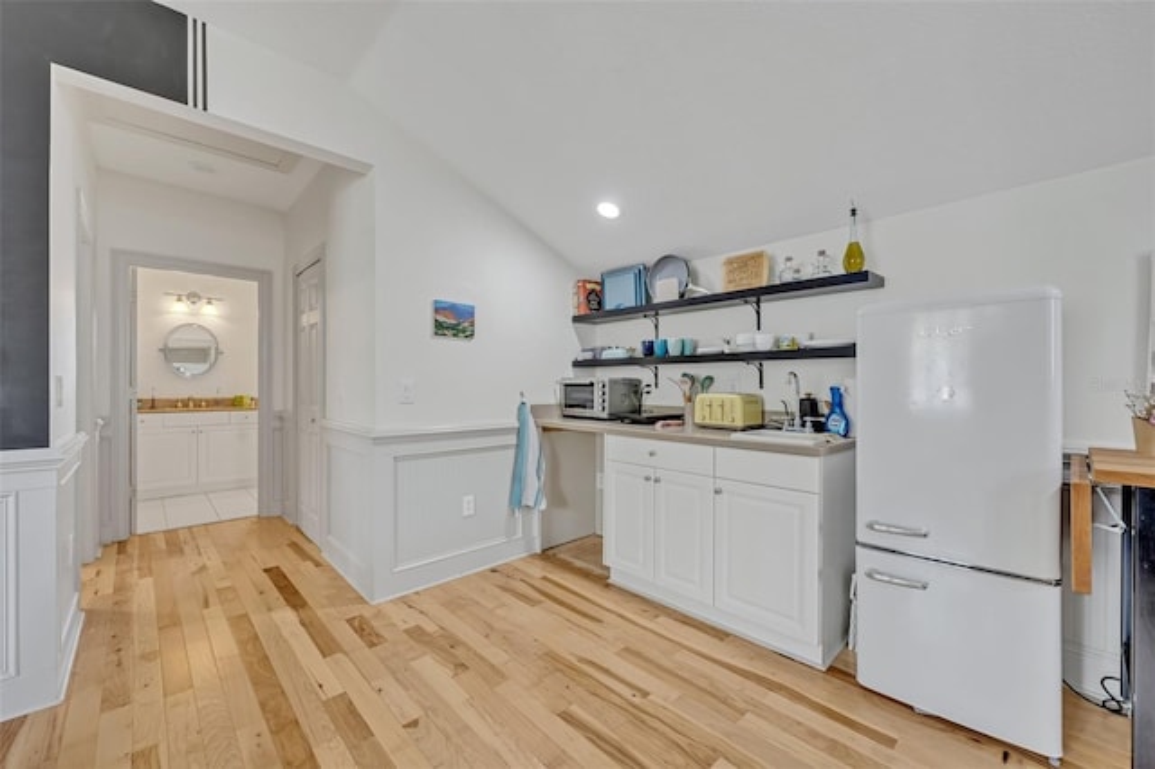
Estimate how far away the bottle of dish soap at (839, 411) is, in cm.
238.9
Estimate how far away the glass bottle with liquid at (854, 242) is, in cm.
236.7
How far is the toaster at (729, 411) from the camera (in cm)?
257.2
